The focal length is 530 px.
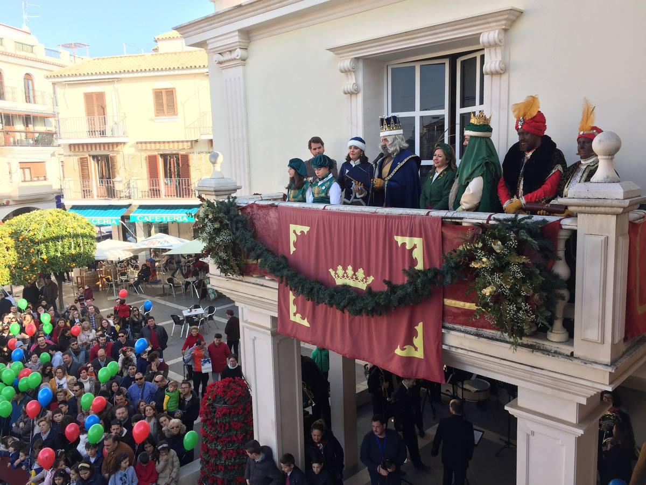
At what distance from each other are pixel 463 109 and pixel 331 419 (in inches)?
215

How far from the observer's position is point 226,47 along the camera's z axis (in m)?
9.95

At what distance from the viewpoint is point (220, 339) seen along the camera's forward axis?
11156mm

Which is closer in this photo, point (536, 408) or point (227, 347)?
point (536, 408)

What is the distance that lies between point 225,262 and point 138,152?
77.6 feet

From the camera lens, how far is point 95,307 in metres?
15.6

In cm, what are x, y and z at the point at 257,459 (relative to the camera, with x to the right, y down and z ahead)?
(-90, 295, 726)

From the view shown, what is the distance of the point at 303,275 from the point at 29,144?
1298 inches

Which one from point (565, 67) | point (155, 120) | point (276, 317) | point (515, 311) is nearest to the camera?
point (515, 311)

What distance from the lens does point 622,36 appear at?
17.8 ft

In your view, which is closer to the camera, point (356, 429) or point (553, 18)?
point (553, 18)

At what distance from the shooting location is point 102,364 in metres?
11.0

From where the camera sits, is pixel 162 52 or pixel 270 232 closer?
pixel 270 232

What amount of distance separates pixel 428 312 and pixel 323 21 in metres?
5.58

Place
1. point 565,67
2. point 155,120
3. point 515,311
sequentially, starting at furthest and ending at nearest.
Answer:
point 155,120 > point 565,67 > point 515,311

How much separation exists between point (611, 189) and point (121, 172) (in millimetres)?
28418

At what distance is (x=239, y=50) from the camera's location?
9.73 m

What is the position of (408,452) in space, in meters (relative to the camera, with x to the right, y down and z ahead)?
(1.55, 3.79, 9.63)

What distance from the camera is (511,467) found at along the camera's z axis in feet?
29.4

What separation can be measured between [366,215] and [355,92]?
138 inches

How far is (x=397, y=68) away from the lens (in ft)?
26.8

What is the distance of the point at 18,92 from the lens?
108 ft

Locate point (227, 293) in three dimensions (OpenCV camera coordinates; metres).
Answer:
(-1.34, 0.72, 7.52)
